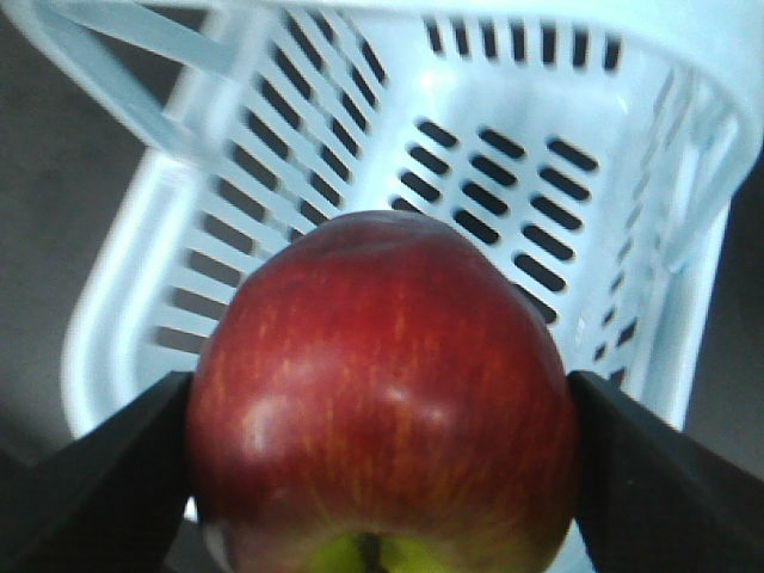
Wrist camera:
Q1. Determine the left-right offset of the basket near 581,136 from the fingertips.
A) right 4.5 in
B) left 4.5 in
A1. A

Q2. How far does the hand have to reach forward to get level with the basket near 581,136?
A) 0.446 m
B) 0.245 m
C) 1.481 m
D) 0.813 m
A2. B

